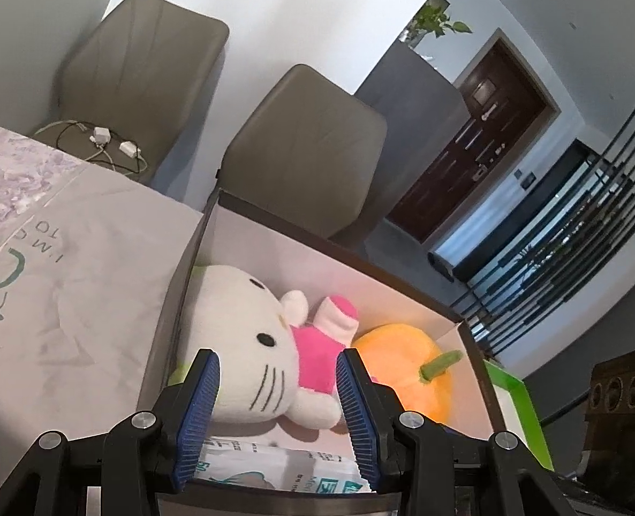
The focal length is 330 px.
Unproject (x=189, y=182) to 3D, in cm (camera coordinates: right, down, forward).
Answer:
(-47.1, -28.7, 113.9)

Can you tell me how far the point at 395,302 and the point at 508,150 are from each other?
317.7cm

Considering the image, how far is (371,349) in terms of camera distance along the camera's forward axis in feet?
1.012

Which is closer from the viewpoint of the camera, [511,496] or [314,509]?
[511,496]

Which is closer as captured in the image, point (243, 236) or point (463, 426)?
point (243, 236)

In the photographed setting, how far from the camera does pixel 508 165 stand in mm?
2688

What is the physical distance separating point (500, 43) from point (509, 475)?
10.078ft

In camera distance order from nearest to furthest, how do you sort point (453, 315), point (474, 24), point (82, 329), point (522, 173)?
point (82, 329) < point (453, 315) < point (474, 24) < point (522, 173)

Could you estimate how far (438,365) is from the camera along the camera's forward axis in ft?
0.965

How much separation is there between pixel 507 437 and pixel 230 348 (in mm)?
165

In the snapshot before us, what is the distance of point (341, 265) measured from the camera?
296 mm

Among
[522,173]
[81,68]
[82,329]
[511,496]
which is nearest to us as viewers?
[511,496]

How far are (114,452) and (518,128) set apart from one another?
3468 mm

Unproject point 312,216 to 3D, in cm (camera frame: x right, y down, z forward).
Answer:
(-1.6, -13.6, 108.0)

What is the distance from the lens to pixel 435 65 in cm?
211.8

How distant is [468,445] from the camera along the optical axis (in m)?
0.069

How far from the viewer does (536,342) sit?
2.193 meters

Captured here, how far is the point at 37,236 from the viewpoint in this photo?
0.218 m

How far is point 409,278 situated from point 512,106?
1.916 m

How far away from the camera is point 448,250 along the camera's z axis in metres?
3.267

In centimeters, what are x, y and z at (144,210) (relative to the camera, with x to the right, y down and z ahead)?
(-19.1, -5.5, 32.8)

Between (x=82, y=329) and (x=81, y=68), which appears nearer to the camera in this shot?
(x=82, y=329)

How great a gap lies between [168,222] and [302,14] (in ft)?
2.773
